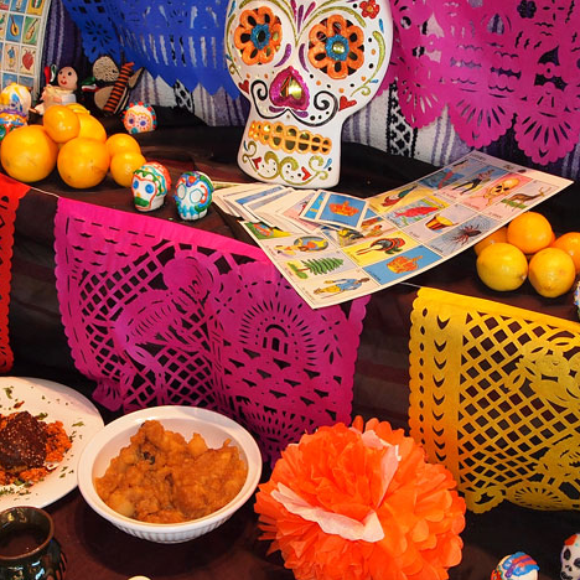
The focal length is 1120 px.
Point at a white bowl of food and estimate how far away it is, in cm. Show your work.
Pixel: (169, 472)
Edge pixels: (79, 481), (260, 464)
Apparent size = sqrt((260 - 79)**2 + (481 - 464)**2) = 182 px
Real size ~ 21.1 cm
Depth = focal length * real size / apparent size = 1120 * 21.1 / 182 = 129.8 cm
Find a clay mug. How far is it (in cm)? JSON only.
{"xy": [20, 558], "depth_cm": 116.7}
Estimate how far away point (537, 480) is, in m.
1.237
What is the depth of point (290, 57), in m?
1.313
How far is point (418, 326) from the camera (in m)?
1.202
